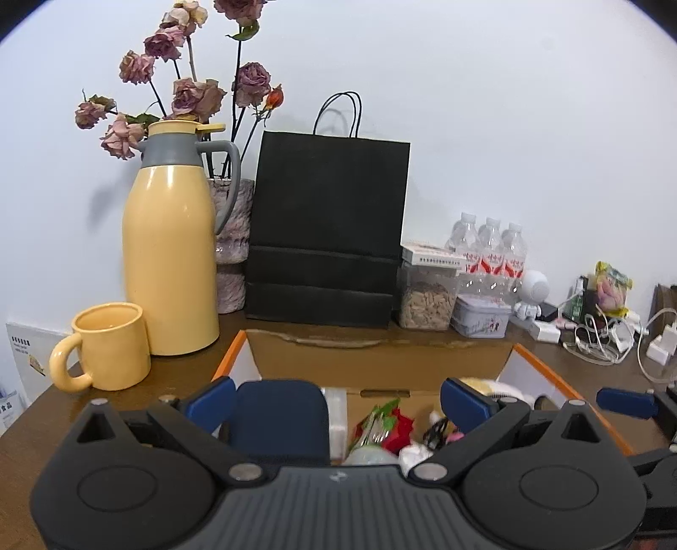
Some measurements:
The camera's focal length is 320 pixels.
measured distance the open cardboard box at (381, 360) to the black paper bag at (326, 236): 9.9 inches
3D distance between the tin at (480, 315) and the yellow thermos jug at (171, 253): 20.1 inches
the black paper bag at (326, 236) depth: 20.0 inches
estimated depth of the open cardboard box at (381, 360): 13.3 inches
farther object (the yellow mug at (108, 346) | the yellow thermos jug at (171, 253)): The yellow thermos jug
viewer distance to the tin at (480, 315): 21.2 inches
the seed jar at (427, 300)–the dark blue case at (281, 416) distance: 15.6 inches
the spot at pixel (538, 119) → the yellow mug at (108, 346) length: 35.9 inches
